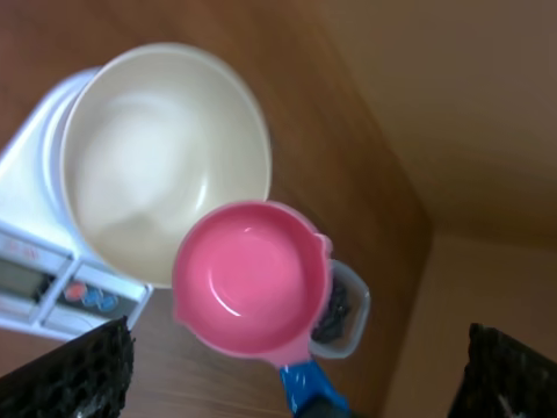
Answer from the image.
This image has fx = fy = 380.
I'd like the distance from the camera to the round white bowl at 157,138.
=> ~320 mm
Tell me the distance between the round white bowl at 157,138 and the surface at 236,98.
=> ~74 mm
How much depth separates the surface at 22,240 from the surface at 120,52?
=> ~57 mm
